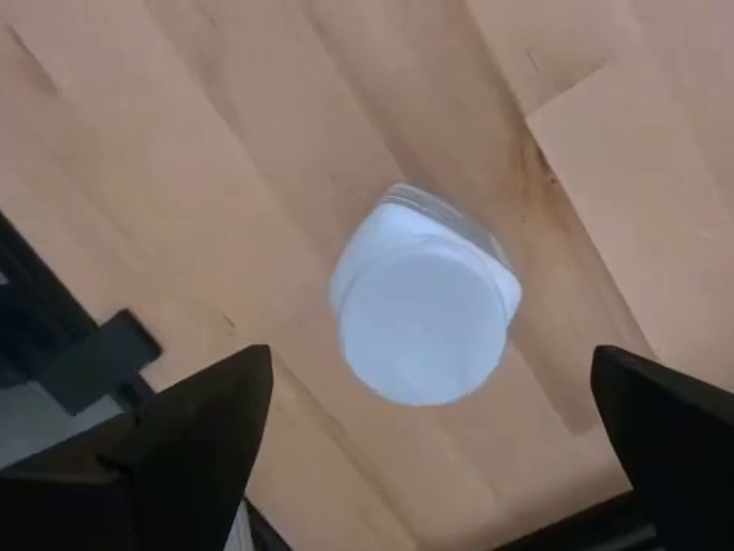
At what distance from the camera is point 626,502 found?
0.691ft

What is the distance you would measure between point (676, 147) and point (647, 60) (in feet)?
0.10

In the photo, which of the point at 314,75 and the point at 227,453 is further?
the point at 314,75

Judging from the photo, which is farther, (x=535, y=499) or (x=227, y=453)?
(x=535, y=499)

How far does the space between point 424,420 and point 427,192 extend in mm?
99

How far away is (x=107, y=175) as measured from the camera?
7.93 inches

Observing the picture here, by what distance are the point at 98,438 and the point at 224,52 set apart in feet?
0.50

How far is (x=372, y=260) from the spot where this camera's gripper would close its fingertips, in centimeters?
2.6

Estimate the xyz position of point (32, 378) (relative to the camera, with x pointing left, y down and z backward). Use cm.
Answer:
(14.9, 4.6, -22.8)

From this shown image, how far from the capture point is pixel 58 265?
8.54 inches

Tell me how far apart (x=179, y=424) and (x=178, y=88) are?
0.502ft

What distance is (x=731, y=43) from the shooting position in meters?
0.16

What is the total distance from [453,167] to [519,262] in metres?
0.04

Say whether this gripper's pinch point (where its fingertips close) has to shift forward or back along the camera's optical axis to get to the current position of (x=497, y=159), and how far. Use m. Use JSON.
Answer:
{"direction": "forward", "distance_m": 0.069}

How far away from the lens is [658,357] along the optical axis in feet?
0.63

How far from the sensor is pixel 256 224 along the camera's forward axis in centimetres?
19.9

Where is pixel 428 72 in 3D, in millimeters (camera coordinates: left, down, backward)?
(-22, -71, -172)

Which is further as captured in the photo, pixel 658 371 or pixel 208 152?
pixel 208 152

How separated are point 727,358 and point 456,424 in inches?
4.37

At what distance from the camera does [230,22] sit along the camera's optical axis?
0.580 ft

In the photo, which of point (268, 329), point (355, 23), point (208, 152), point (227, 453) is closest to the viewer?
point (227, 453)

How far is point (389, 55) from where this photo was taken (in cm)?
17.2

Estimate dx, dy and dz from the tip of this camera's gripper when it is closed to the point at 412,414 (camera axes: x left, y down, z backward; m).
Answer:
(-0.004, 0.041, -0.107)

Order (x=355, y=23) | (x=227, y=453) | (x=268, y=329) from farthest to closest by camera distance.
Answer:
(x=268, y=329) > (x=355, y=23) > (x=227, y=453)

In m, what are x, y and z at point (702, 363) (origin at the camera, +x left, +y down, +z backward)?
(-0.134, 0.035, -0.190)

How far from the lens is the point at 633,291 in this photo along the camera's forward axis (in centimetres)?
18.5

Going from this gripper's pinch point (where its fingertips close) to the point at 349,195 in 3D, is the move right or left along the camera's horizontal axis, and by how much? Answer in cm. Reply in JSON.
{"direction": "left", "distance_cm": 2.2}
